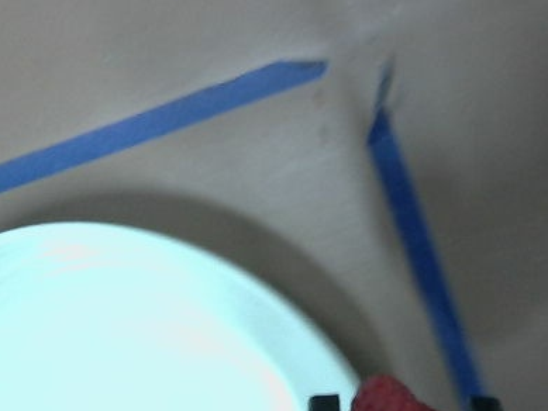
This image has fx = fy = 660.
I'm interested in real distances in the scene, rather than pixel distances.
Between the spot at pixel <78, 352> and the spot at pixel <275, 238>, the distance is 87 mm.
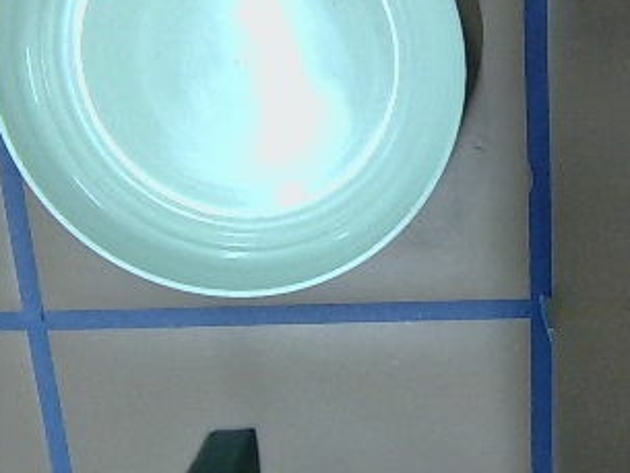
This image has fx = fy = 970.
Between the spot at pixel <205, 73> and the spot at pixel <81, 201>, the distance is 77 mm.
